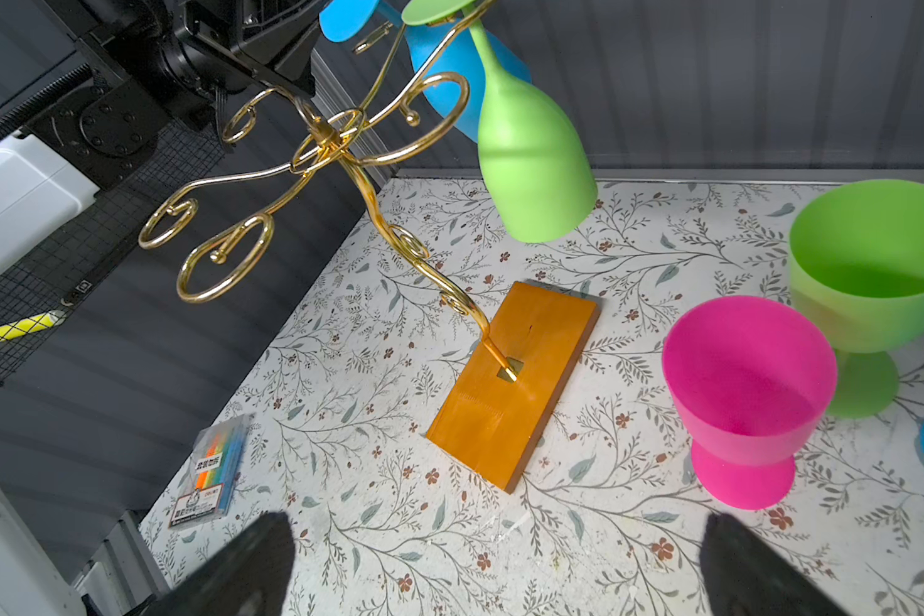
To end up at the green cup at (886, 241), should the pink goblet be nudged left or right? right
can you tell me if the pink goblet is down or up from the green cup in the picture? down
